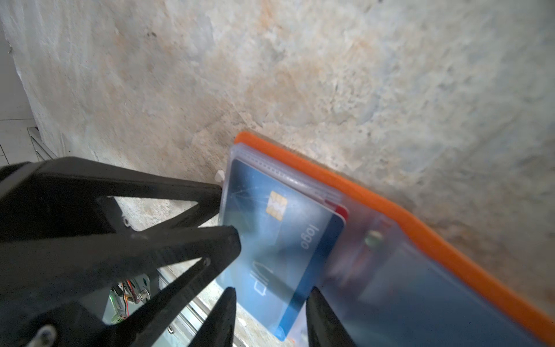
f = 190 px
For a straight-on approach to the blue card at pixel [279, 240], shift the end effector 0 in right and 1 in up.
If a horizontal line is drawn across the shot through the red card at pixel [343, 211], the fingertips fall below it.
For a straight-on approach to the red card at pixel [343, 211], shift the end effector 1 in right and 2 in up.
